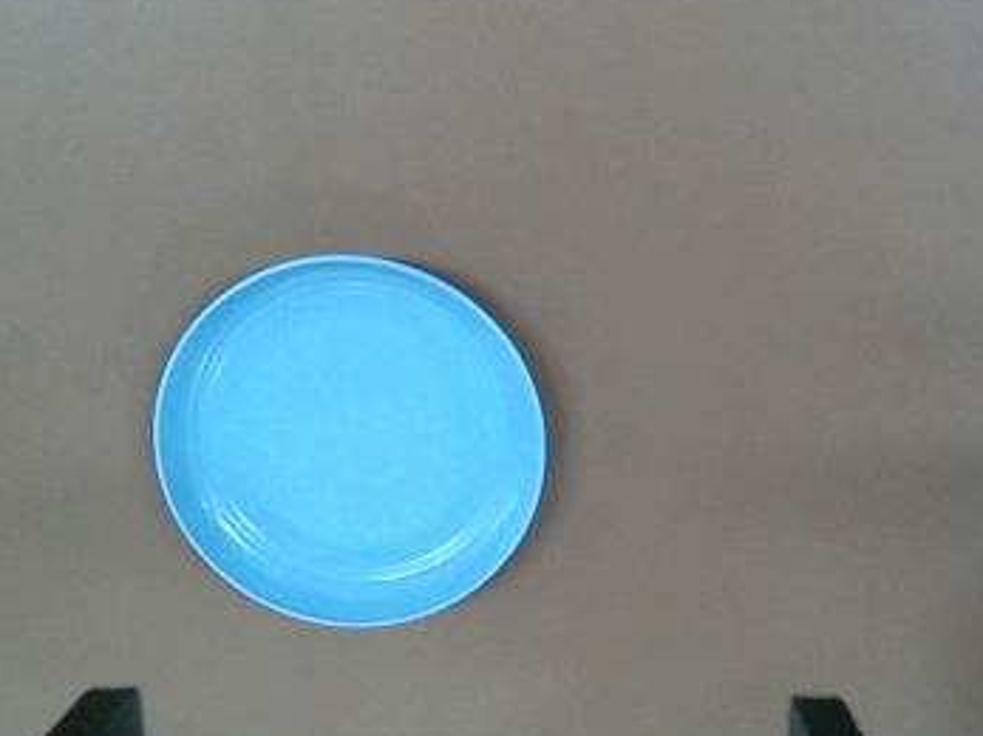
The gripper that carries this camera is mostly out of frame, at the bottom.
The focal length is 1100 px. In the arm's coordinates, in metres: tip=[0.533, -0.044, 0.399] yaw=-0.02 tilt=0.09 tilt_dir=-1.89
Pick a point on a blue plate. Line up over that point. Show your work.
Blue plate: at (349, 443)
Where the gripper would land: (539, 283)
Error right in the picture ≈ -0.100 m
Error up in the picture ≈ -0.082 m
Picture right, in the arm's axes = (cos(yaw), sin(yaw)) = (cos(-0.02), sin(-0.02)) = (1.000, -0.020)
Picture up, in the arm's axes = (-sin(yaw), cos(yaw)) = (0.020, 1.000)
Move = error right · picture right + error up · picture up = -0.100 · (1.000, -0.020) + (-0.082) · (0.020, 1.000) = (-0.102, -0.080) m
Target = tip + move = (0.533, -0.044) + (-0.102, -0.080) = (0.431, -0.124) m
Length of the move = √((-0.102)² + (-0.080)²) = 0.130 m
Lined up already (within 0.02 m)? 0.130 ≥ 0.02, so no
